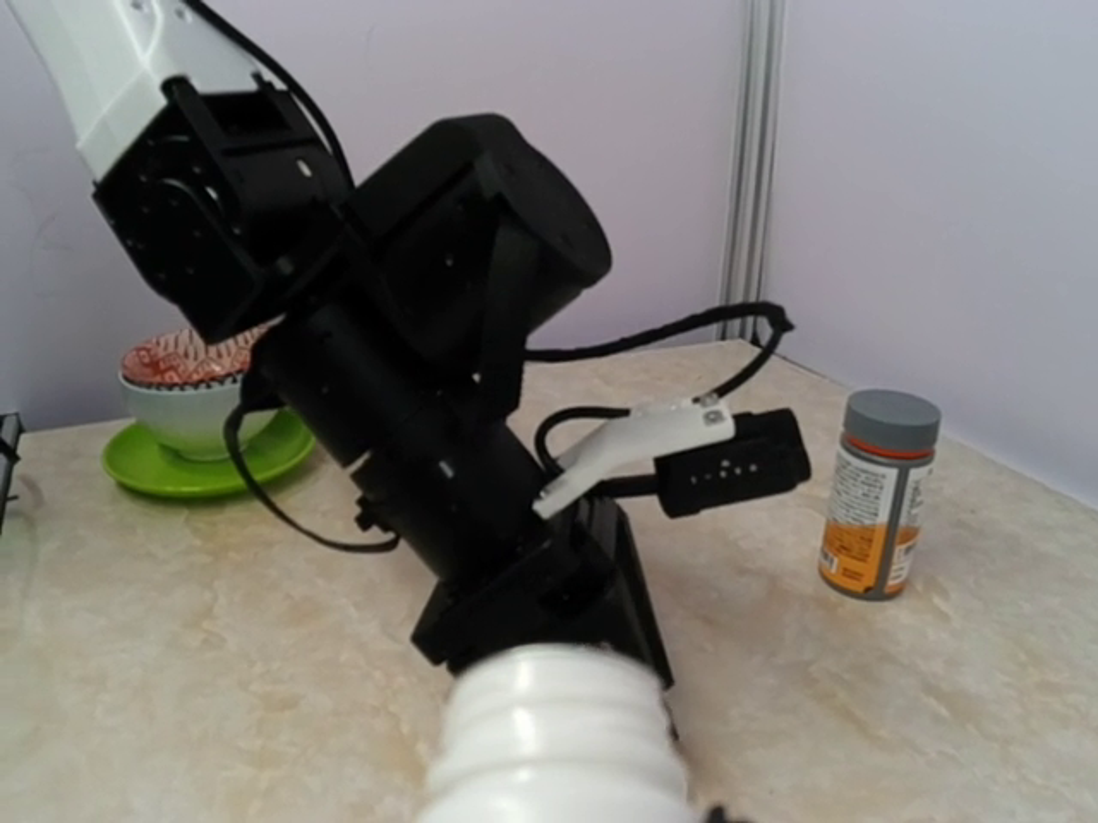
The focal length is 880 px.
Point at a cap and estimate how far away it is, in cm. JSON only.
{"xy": [894, 420], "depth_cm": 43.0}
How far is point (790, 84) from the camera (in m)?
0.862
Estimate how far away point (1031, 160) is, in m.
0.622
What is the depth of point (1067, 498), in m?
0.594
